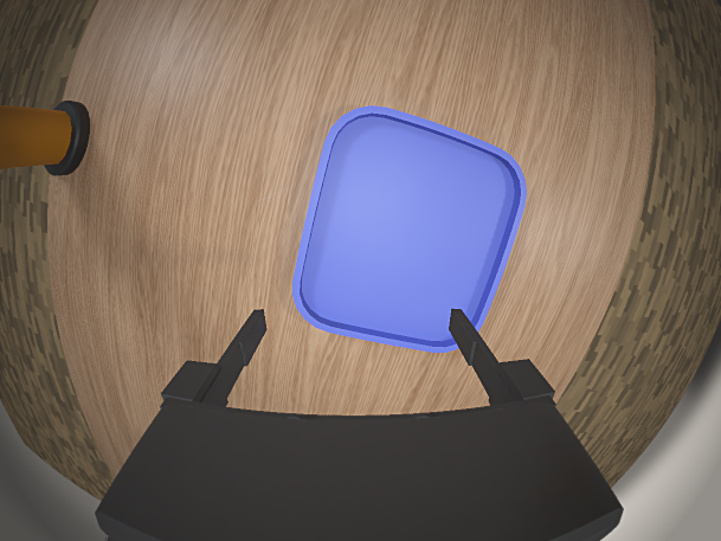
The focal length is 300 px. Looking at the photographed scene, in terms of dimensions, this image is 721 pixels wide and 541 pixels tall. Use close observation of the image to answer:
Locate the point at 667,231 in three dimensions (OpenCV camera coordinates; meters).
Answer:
(2.104, -0.280, 1.225)

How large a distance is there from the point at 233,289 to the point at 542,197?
0.32 metres

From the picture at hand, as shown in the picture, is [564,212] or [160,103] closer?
[160,103]

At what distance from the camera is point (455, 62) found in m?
0.21

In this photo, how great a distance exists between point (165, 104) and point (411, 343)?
1.095 ft

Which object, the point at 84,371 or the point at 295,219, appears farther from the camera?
the point at 84,371

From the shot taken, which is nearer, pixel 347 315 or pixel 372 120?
pixel 372 120

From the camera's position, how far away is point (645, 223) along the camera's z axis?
1205mm

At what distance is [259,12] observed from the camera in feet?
0.62

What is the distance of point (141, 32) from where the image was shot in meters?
0.18

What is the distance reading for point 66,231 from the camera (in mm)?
234

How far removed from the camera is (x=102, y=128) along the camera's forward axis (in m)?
0.21

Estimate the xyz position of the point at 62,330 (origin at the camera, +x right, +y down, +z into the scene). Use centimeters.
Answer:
(-44.5, 8.7, 27.1)

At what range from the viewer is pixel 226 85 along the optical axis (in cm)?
20.9

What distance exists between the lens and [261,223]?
0.25 m

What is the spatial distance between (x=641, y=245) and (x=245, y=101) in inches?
83.42

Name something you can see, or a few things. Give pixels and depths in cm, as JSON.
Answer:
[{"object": "tray", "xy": [405, 230], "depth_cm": 25.1}]

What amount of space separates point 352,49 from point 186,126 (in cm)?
16.4
